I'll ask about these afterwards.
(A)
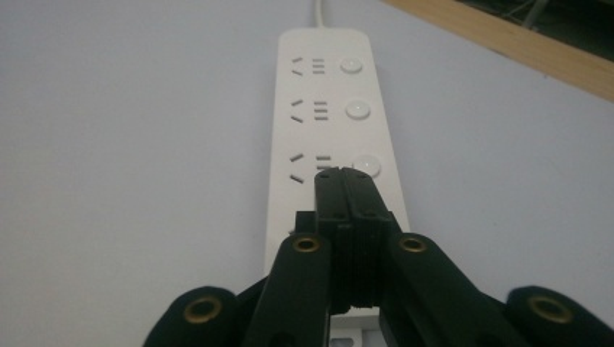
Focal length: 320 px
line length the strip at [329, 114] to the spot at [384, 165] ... 4.6 cm
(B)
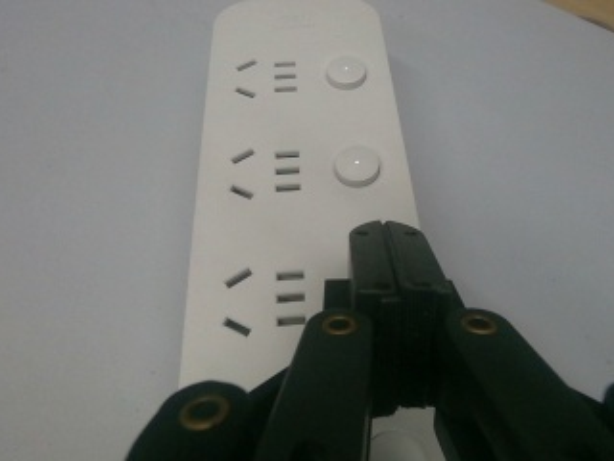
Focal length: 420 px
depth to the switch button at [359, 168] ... 13.0 cm
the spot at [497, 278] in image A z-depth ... 16.5 cm
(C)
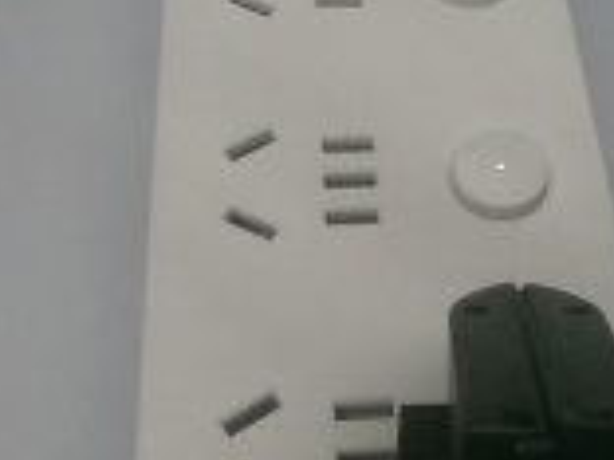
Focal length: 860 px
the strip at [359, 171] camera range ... 12.7 cm
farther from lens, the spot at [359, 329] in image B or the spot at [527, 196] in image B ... the spot at [527, 196] in image B
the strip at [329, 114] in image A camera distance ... 18.6 cm
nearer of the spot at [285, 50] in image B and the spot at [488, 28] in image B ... the spot at [285, 50] in image B
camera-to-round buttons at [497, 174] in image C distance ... 12.3 cm
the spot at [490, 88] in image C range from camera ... 13.4 cm
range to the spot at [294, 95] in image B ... 14.8 cm
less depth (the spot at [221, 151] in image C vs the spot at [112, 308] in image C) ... the spot at [221, 151] in image C
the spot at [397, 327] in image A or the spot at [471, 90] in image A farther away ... the spot at [471, 90] in image A
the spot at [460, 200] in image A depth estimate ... 19.1 cm
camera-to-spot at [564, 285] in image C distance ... 11.6 cm
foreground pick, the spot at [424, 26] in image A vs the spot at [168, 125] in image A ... the spot at [168, 125] in image A
